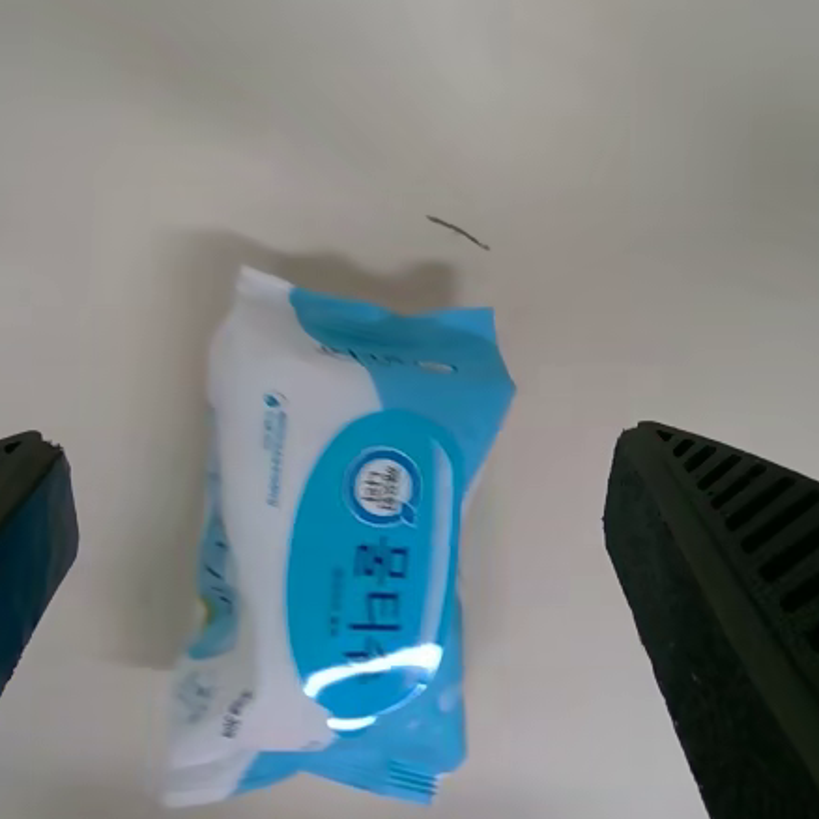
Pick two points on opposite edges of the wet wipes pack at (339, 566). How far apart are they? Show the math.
Physical span: about 13.1 cm
Opposite edges: (316, 772), (370, 304)
Span in the image = sqrt((370 - 316)^2 + (772 - 304)^2) = 471 px
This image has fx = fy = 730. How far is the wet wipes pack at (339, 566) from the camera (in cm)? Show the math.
Distance = focal length * physical span / span in the image = 730 * 13.1 / 471 = 20.3 cm
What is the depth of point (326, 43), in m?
0.222
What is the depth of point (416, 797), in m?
0.203
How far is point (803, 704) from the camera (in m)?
0.066
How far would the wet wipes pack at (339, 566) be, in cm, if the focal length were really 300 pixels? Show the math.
Distance = focal length * physical span / span in the image = 300 * 13.1 / 471 = 8.3 cm
